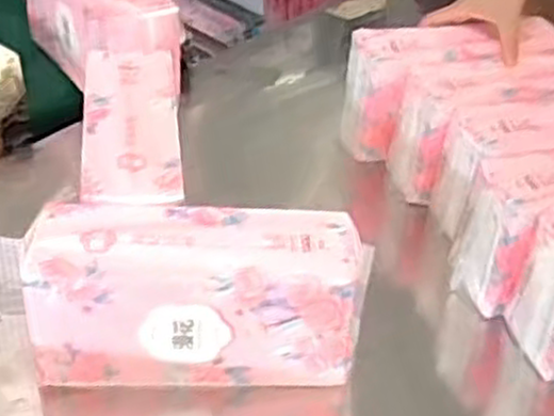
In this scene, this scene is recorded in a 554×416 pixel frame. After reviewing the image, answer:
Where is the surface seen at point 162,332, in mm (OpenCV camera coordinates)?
(-90, 98, 668)

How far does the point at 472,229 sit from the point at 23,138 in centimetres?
53.0

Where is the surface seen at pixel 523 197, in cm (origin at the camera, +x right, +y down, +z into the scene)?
(21.7, -0.9, 72.8)

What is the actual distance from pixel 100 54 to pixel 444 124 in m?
0.36

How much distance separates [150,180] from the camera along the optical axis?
71.9 cm

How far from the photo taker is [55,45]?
102.2 cm

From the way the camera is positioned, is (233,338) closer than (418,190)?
Yes

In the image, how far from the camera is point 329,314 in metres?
0.66

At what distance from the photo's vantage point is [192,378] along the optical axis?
70.1 cm

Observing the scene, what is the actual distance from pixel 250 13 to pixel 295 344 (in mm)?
1905

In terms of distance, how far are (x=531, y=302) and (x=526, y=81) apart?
0.29 meters

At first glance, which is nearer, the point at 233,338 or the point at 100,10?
the point at 233,338

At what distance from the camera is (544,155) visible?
2.543 feet

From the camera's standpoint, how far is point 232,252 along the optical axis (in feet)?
2.15

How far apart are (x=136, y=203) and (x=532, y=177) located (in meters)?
0.35

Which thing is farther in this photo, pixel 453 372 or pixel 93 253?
pixel 453 372

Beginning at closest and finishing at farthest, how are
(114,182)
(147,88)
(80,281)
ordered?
(80,281)
(114,182)
(147,88)

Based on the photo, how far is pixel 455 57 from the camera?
36.76 inches

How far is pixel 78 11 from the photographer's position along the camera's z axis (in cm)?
93.1

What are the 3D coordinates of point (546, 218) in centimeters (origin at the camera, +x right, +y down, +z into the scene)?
(22.9, 0.9, 70.4)

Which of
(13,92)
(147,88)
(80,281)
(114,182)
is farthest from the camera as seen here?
(13,92)

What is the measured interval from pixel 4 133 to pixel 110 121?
23.1 cm

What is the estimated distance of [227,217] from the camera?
2.274 ft
